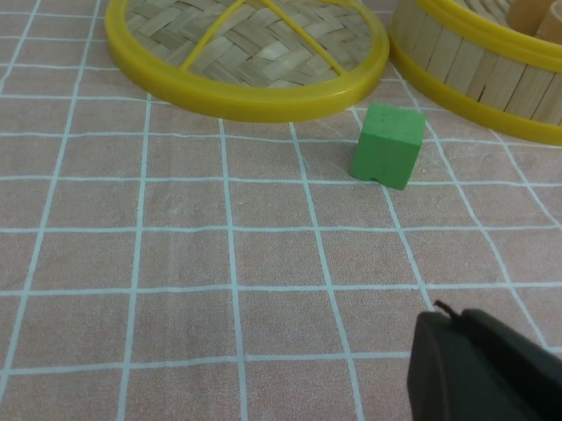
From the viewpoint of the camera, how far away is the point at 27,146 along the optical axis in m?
0.297

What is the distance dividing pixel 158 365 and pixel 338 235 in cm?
11.9

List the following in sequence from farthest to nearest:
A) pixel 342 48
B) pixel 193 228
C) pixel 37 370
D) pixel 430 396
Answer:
pixel 342 48 > pixel 193 228 > pixel 37 370 > pixel 430 396

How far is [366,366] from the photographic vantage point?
9.11 inches

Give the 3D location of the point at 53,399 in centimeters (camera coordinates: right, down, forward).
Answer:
(-8.7, 7.2, 19.7)

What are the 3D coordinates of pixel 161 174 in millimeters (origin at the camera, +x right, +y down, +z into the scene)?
(-68, -21, 298)

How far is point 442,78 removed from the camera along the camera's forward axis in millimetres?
390

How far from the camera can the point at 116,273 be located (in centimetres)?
24.4

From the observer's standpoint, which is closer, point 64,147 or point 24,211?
point 24,211

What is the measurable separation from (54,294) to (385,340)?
0.150 meters

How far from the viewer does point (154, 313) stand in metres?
0.232

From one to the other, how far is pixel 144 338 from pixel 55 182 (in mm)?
111

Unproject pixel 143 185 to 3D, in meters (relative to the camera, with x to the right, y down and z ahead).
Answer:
(-0.076, -0.014, 0.289)

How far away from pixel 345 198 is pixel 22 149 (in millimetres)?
186

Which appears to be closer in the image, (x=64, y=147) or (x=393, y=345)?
(x=393, y=345)

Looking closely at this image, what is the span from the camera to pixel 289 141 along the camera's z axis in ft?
1.113

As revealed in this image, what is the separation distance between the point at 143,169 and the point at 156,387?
0.134m

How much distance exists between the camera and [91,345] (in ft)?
0.708

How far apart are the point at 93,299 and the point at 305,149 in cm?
16.4

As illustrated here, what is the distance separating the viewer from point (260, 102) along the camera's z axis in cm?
34.1

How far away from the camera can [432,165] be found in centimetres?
34.3

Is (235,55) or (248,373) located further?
(235,55)

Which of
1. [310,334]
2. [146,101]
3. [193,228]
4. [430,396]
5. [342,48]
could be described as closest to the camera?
[430,396]
